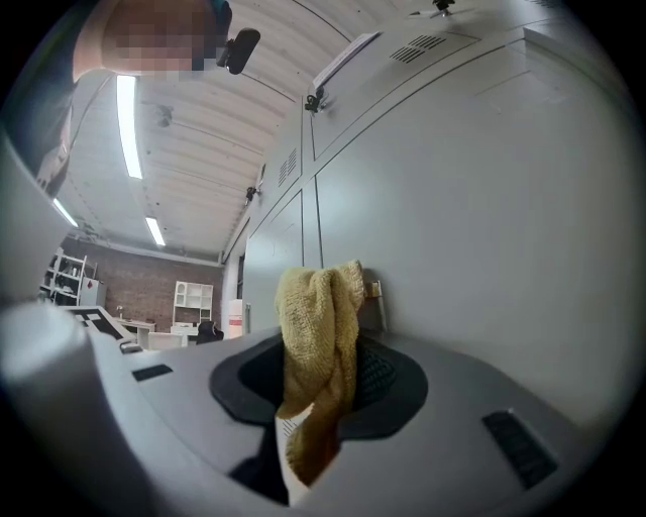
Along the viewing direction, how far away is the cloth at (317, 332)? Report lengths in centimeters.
7.0 cm
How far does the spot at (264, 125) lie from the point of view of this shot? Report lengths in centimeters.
122.6 cm
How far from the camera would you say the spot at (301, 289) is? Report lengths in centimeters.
8.0 cm
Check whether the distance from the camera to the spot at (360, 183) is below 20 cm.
Yes
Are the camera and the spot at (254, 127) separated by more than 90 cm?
Yes
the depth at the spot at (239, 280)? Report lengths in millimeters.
3384 mm
